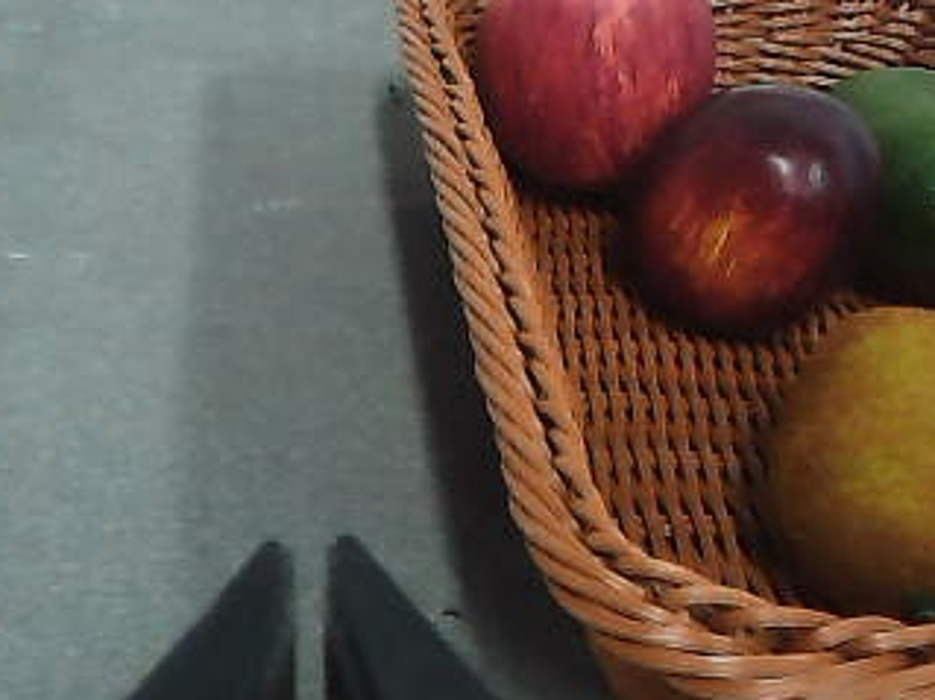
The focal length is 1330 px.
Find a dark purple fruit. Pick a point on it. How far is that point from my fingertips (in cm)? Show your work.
Where the fingertips would meet: pixel (323, 579), depth: about 12.3 cm
Dark purple fruit: pixel (751, 203), depth: about 32.4 cm
Ahead = object depth - fingertip depth = 32.4 - 12.3 = 20.1 cm
Right of the fingertips: about 10.6 cm
Down from the fingertips: about -4.3 cm
Straight-line distance = sqrt(ahead^2 + right^2 + down^2) = sqrt(20.1^2 + 10.6^2 + (-4.3)^2) = 23.1 cm
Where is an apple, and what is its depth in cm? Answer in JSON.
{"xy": [599, 62], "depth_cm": 36.7}
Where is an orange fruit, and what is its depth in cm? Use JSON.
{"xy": [927, 461], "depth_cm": 25.0}
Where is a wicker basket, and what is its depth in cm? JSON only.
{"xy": [584, 525], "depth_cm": 21.6}
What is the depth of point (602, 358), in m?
0.341
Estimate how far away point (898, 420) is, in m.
0.257
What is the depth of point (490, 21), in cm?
39.2
